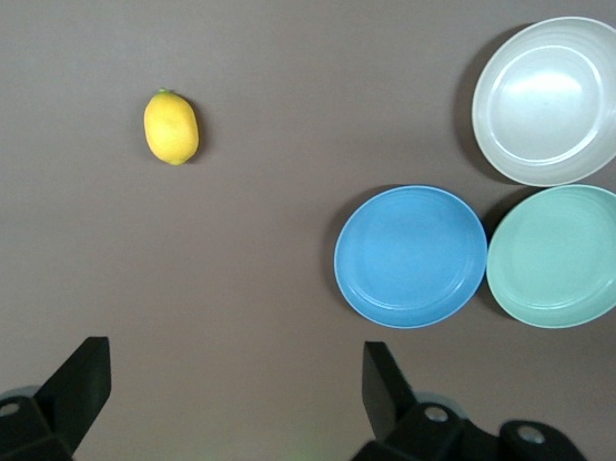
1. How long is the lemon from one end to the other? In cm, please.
roughly 9.3cm
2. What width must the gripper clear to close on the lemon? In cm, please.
roughly 6.0cm
